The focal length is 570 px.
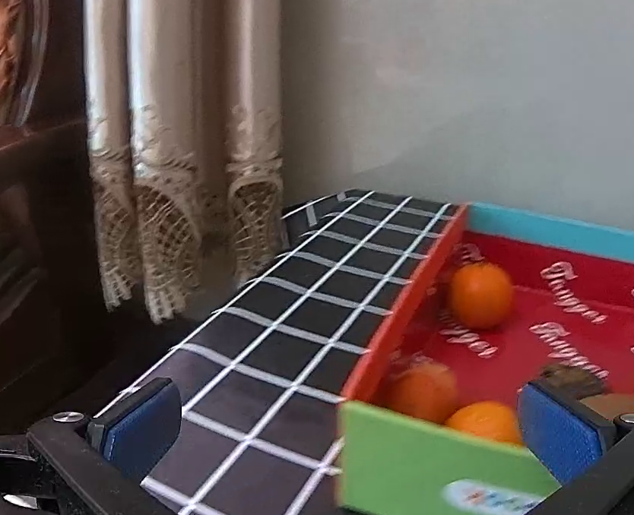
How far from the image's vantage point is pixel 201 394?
0.281 meters

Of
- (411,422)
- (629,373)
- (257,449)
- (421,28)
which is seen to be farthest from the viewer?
(421,28)

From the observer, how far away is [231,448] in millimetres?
248

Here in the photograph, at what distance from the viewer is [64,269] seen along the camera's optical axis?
0.635 meters

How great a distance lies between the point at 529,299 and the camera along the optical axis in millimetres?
372

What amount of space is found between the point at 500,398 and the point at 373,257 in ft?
0.590

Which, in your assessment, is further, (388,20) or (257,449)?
(388,20)

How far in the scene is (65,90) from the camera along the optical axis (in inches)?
23.58

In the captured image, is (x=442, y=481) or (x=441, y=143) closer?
(x=442, y=481)

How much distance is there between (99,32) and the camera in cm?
49.3

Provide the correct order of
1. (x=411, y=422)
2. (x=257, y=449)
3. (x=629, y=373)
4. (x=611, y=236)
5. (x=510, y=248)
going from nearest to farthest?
(x=411, y=422) < (x=257, y=449) < (x=629, y=373) < (x=611, y=236) < (x=510, y=248)

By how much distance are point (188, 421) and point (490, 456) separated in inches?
5.93

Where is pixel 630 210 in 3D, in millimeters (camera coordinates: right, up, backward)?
(315, 47, -509)

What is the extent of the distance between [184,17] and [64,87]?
197 mm

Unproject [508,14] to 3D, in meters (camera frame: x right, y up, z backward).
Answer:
(0.184, 0.238, -0.496)

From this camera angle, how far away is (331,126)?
24.44 inches

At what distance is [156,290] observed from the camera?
0.581 m

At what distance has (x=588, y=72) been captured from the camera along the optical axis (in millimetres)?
483

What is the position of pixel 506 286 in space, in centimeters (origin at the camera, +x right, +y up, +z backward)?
(11.4, -1.8, -32.9)

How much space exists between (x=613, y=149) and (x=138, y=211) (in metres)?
0.481

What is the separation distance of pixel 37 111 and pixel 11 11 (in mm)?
130

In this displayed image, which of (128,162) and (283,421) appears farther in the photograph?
(128,162)

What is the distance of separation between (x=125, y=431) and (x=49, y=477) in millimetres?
27
